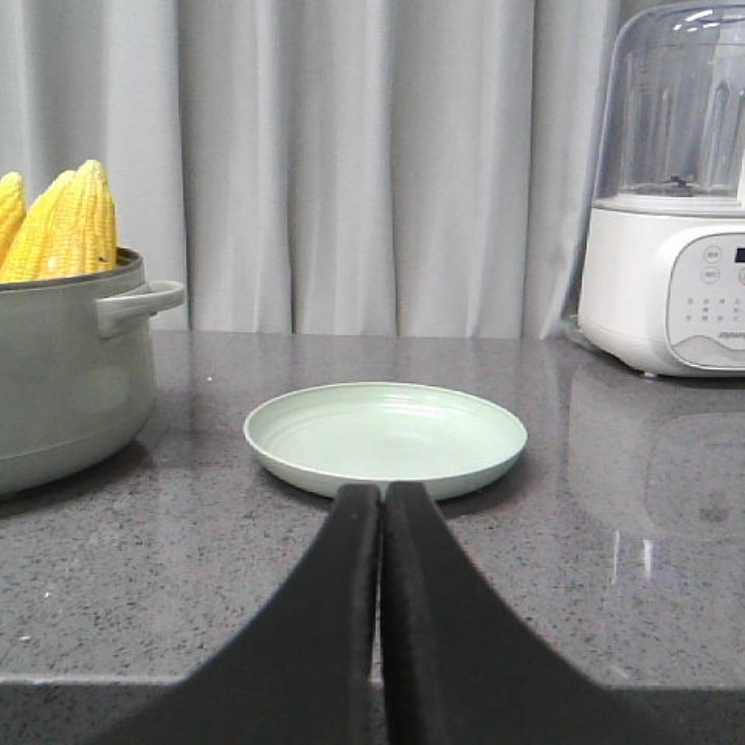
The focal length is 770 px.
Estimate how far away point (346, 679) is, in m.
0.068
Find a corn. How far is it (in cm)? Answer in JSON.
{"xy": [3, 227], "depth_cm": 58.6}
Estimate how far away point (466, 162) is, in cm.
91.4
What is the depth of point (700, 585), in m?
0.408
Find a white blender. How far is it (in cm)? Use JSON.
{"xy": [705, 194], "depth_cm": 79.7}
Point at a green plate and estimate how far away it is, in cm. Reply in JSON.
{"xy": [385, 435], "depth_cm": 58.3}
